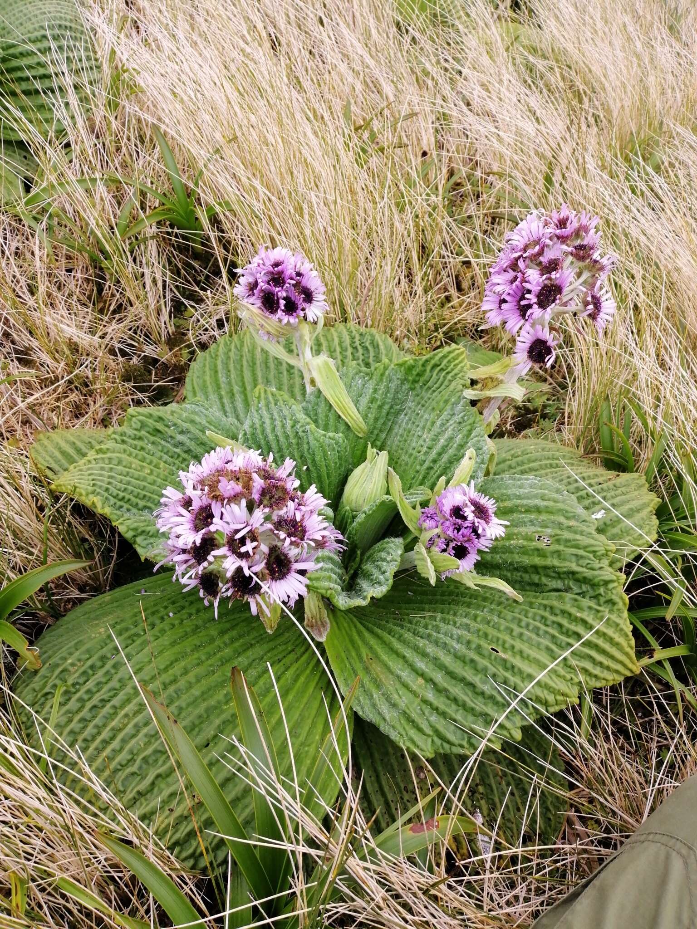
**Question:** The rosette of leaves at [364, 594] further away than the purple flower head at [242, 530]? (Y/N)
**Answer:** Y

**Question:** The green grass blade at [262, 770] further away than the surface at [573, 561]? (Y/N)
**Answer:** N

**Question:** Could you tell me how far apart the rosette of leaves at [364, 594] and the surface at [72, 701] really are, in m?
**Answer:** I'd say 0.256 metres.

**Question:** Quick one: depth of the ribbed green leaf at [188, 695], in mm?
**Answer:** About 739 millimetres from the camera.

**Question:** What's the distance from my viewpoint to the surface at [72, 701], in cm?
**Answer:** I'd estimate 74.0 centimetres.

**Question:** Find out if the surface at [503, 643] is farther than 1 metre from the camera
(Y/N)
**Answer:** N

